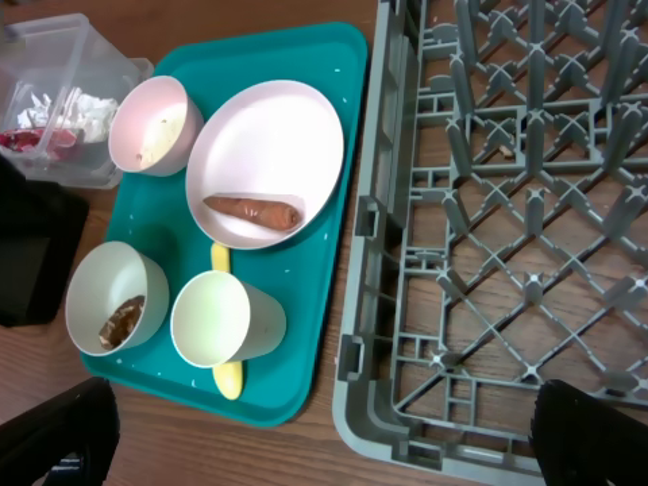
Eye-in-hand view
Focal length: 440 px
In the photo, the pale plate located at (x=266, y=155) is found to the left of the gripper.
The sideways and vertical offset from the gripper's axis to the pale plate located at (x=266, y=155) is 6 centimetres to the left and 4 centimetres down.
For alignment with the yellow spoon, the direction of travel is left.
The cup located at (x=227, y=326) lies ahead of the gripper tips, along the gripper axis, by 23 centimetres.
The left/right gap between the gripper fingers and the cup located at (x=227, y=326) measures 8 centimetres to the left.
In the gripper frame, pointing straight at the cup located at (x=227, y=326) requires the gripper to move down.
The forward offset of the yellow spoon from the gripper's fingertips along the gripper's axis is 25 centimetres.
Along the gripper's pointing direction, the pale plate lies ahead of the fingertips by 39 centimetres.
